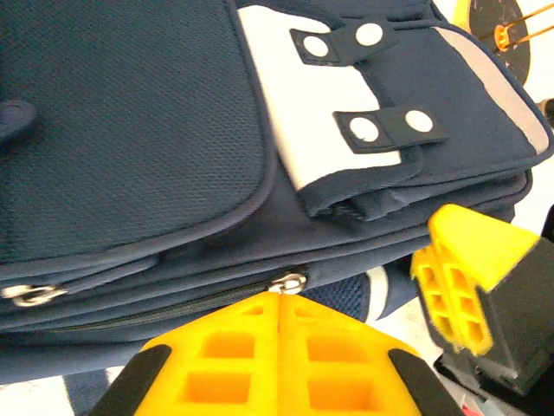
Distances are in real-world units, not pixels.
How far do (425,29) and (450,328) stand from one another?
0.612ft

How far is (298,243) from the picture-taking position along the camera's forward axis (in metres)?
0.131

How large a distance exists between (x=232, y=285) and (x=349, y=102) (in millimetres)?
102

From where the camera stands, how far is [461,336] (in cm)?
15.0

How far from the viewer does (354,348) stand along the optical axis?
68mm

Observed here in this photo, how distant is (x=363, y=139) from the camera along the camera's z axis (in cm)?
15.0

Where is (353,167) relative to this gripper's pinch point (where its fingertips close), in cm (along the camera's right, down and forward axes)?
(3.1, -4.6, 4.6)

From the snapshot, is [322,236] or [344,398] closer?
[344,398]

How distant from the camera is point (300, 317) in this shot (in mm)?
77

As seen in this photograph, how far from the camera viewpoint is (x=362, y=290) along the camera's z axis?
17.3 cm

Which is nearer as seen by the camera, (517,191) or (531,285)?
(531,285)

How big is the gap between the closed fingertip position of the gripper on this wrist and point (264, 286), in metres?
0.043

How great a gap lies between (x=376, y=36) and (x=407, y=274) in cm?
13.0

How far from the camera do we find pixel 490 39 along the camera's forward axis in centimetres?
43.8

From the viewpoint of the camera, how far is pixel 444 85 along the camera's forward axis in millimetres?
197

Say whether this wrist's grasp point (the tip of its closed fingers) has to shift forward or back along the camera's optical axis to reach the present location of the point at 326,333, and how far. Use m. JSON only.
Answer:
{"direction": "back", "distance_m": 0.025}

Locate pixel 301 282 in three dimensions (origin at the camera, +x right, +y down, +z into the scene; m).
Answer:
(0.011, 0.031, 0.140)

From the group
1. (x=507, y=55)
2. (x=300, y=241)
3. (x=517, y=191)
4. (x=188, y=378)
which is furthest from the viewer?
(x=507, y=55)

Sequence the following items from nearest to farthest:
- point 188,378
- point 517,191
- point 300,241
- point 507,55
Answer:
1. point 188,378
2. point 300,241
3. point 517,191
4. point 507,55

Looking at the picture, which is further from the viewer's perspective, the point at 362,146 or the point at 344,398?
the point at 362,146

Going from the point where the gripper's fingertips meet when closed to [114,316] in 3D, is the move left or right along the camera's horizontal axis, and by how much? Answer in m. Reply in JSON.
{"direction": "left", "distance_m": 0.062}

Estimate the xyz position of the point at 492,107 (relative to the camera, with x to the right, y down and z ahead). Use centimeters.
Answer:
(12.8, -5.9, 19.8)

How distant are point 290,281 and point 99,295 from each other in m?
0.071

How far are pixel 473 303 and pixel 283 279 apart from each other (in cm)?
7.9

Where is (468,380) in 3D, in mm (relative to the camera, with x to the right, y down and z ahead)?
(93, 84, 162)

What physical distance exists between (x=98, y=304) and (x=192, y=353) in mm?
73

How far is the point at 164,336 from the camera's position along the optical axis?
0.068 meters
